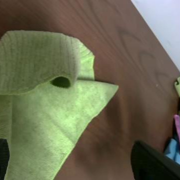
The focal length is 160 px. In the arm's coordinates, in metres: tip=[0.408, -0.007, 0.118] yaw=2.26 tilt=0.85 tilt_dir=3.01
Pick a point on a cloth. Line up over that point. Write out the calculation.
Cloth: at (33, 115)
Going straight down, the gripper lands at: (1, 125)
Offset right in the picture ≈ 0.045 m
Offset up in the picture ≈ 0.009 m
Picture right, in the arm's axes = (cos(yaw), sin(yaw)) = (cos(2.26), sin(2.26)) = (-0.636, 0.772)
Picture up, in the arm's axes = (-sin(yaw), cos(yaw)) = (-0.772, -0.636)
Move = offset right × picture right + offset up × picture up = 0.045 × (-0.636, 0.772) + 0.009 × (-0.772, -0.636) = (-0.036, 0.029) m
Goal = tip + move = (0.408, -0.007) + (-0.036, 0.029) = (0.372, 0.022) m
Length of the move = √((-0.036)² + 0.029²) = 0.046 m
Lined up before moving (within 0.02 m)? 0.046 ≥ 0.02, so no
